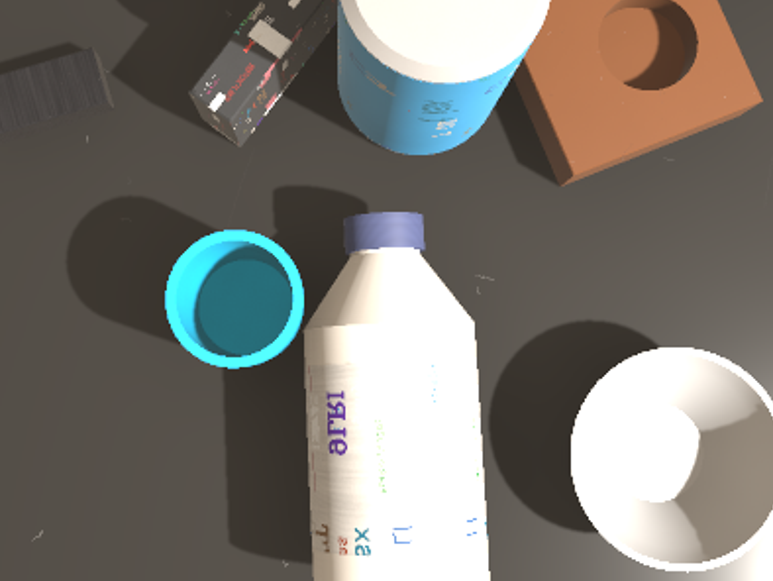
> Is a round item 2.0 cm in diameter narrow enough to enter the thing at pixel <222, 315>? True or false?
True.
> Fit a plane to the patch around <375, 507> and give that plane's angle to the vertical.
73 degrees.
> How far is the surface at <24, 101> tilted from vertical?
90 degrees.
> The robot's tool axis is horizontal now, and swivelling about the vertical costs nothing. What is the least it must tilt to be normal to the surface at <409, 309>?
53 degrees.
